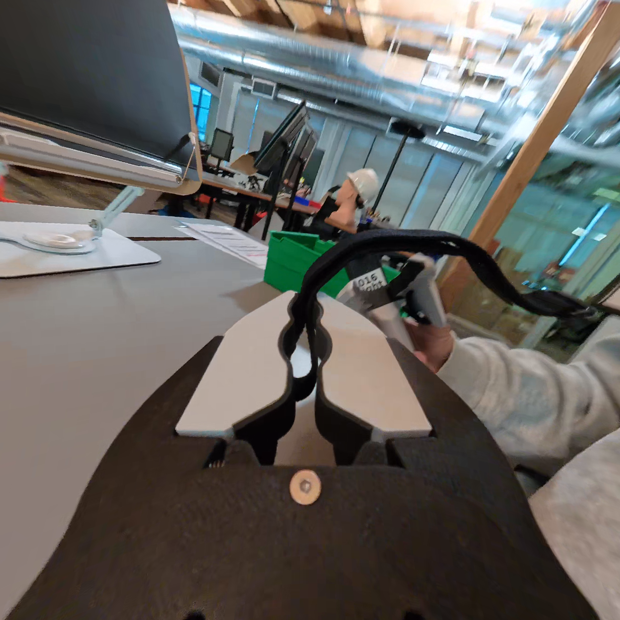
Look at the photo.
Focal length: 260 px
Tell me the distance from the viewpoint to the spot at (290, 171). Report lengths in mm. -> 1471
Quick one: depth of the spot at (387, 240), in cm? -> 10.7
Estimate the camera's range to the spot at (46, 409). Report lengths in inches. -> 6.9
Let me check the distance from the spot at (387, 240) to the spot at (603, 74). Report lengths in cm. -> 347.5
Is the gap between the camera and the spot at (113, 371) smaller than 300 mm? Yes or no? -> yes
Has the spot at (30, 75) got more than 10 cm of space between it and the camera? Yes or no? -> yes
